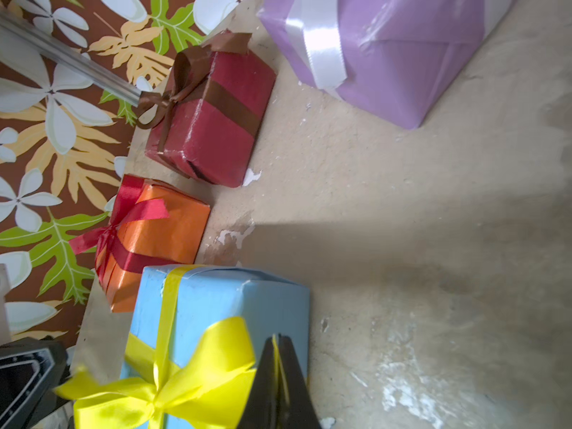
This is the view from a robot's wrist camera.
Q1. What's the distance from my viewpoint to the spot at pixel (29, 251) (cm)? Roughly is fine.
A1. About 55 cm from the camera.

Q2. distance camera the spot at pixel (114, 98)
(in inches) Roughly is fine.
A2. Depth: 28 in.

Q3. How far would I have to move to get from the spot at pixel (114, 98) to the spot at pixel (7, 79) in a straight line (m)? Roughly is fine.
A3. Roughly 0.22 m in a straight line.

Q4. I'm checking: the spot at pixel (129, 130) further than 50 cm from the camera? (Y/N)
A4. Y

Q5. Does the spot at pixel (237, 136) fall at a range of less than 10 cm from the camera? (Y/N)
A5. N

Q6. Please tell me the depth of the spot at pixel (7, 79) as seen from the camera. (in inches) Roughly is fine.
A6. I'd estimate 21 in.

